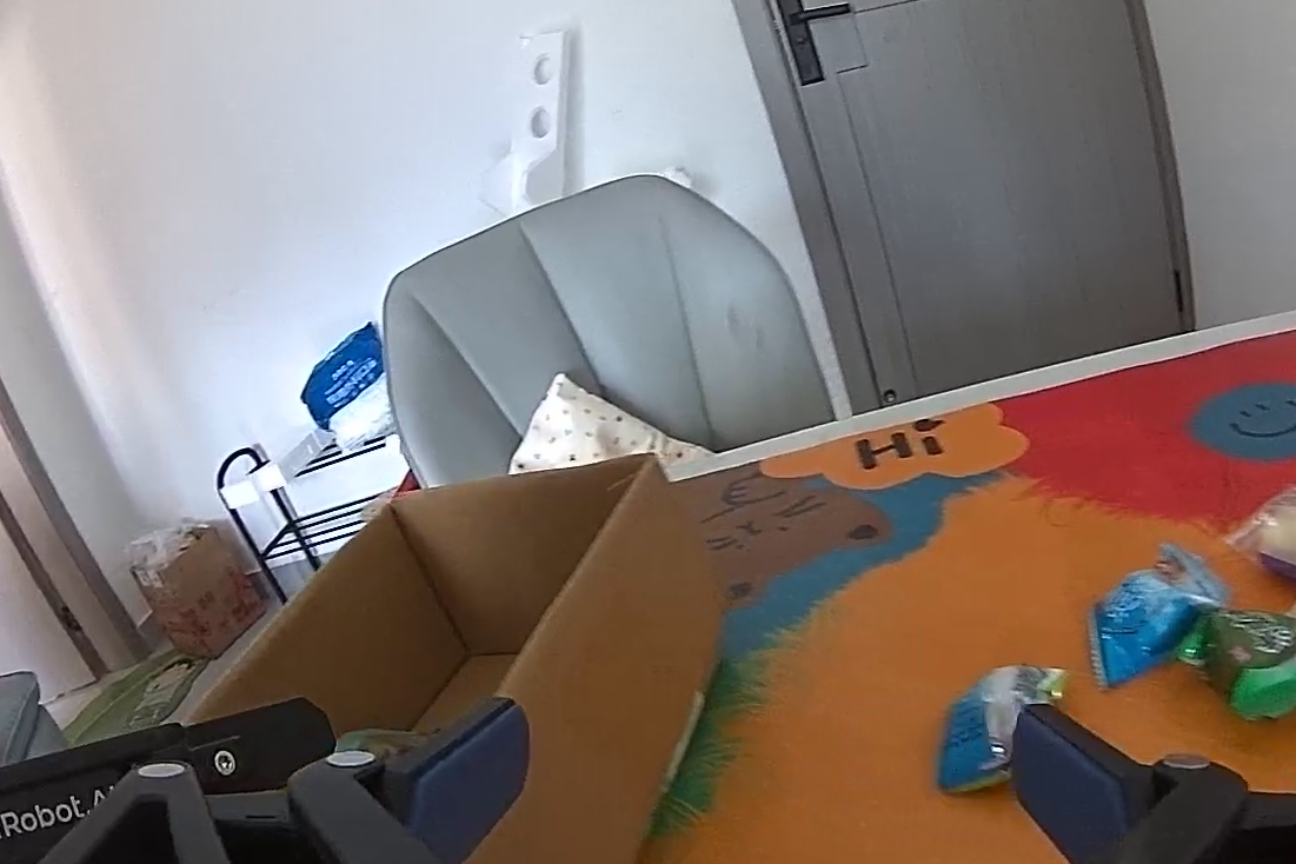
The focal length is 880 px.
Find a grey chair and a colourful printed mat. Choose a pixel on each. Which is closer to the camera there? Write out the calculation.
Grey chair: at (609, 313), depth: about 99.5 cm
Colourful printed mat: at (858, 668), depth: about 36.8 cm
Compare the depths: 36.8 < 99.5
Closer: colourful printed mat
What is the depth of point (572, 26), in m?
1.695
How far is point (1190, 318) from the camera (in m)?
1.946
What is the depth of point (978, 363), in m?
2.058
